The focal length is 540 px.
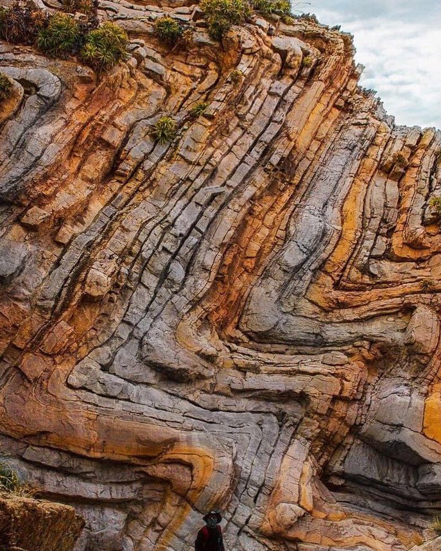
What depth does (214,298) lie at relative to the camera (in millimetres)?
17016

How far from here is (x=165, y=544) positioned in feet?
41.5

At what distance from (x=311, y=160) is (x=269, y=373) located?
29.5ft

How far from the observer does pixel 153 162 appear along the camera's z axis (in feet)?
58.1

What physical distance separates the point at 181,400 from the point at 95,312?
3417 mm

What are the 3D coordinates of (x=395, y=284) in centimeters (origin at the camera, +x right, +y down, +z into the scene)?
(552, 29, 1748)

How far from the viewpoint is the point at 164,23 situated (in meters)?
19.9

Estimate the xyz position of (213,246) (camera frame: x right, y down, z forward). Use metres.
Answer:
(-0.23, -0.93, 17.29)

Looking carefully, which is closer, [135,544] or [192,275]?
[135,544]

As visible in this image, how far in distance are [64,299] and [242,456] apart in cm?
622

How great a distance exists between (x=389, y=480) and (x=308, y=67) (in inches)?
602

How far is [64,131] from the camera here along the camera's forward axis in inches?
639

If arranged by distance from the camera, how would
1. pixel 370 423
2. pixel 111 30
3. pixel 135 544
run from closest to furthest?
pixel 135 544
pixel 370 423
pixel 111 30

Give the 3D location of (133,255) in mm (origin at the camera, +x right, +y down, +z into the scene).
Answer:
(-2589, -587, 16121)

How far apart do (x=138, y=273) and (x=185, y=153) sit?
4.75 metres

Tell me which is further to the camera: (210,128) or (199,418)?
(210,128)

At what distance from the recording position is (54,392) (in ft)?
44.8

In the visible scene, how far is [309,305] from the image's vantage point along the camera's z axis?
17.3m

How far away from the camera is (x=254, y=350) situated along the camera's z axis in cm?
1634

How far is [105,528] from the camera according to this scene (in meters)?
12.8

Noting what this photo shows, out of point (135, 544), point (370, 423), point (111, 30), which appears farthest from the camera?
point (111, 30)

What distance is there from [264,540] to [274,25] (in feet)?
63.5

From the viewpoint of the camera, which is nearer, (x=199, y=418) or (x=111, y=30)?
(x=199, y=418)
